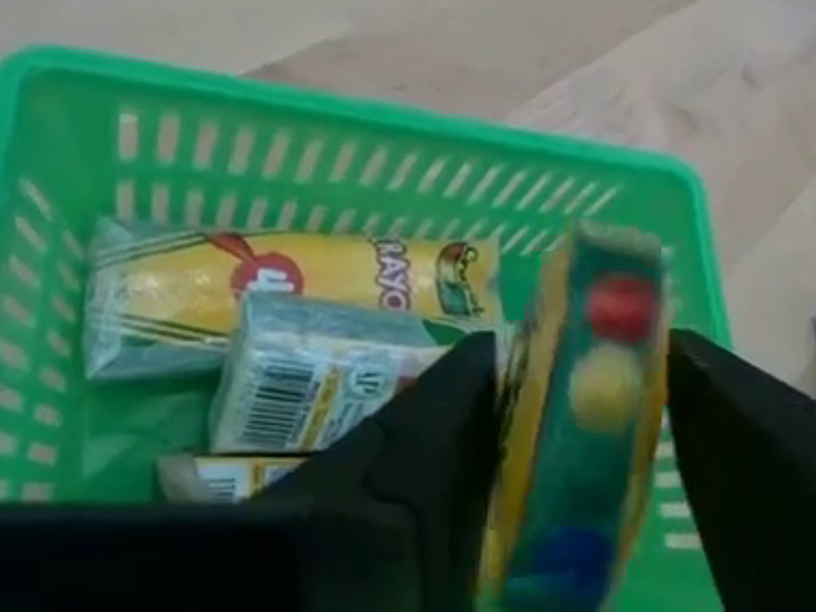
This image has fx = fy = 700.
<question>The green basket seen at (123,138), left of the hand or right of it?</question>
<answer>left</answer>
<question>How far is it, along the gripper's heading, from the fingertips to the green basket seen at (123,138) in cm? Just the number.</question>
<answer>3.4</answer>
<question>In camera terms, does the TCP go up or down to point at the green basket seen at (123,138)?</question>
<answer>up</answer>
